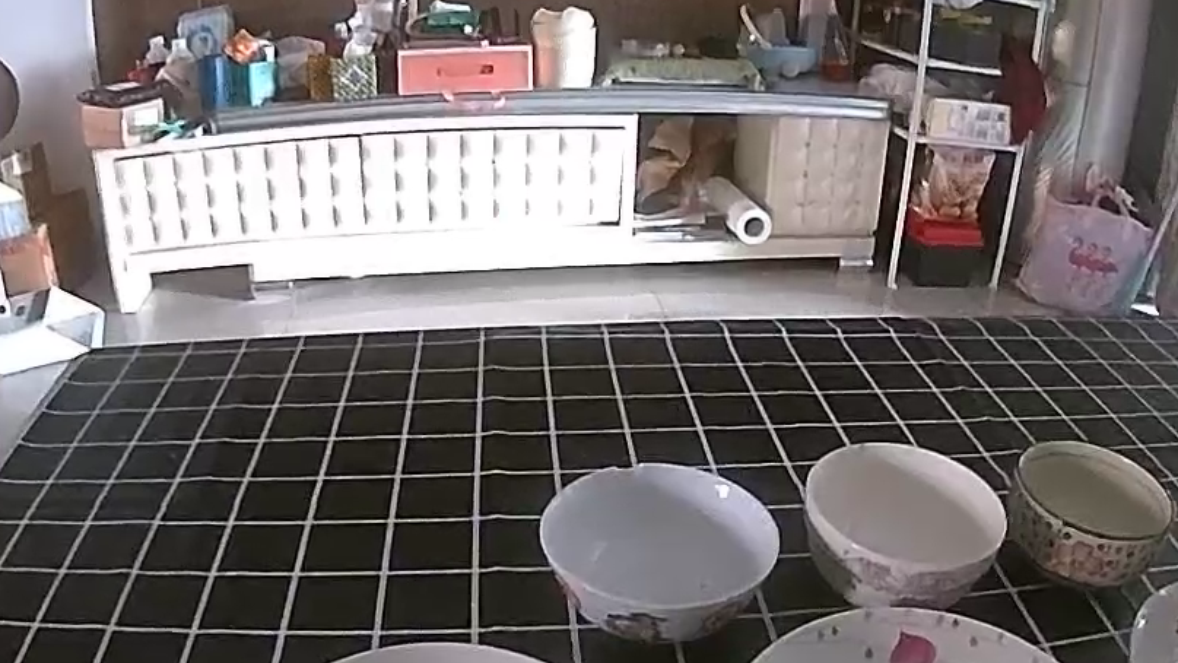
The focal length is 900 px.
What's the minimum gripper opening that fits around the white bowl at 660,543 in inches? Roughly is fine. It may not be in the frame, in which case answer "not visible".
I'd say 5 inches.
Give a pixel on a cream bowl, and its distance along the optical axis in inches. It may not be in the frame, in which case answer "not visible".
905,524, 20 inches
